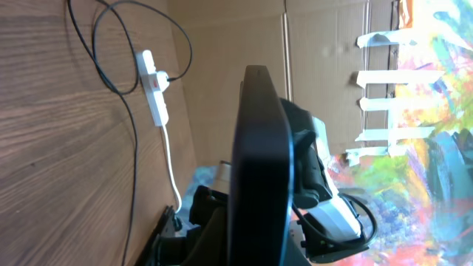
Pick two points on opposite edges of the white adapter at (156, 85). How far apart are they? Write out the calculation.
True size ≈ 20.5 cm
Edge pixels: (146, 50), (167, 120)
Size in pixels = sqrt((167 - 146)^2 + (120 - 50)^2) = 73 px
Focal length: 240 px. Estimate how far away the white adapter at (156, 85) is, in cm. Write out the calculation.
Distance = focal length * true size / size in pixels = 240 * 20.5 / 73 = 67.4 cm
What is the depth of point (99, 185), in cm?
42.9
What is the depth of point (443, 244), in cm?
123.1
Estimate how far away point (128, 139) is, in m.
0.542
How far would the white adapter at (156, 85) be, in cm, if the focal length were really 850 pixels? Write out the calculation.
Distance = focal length * true size / size in pixels = 850 * 20.5 / 73 = 238.7 cm
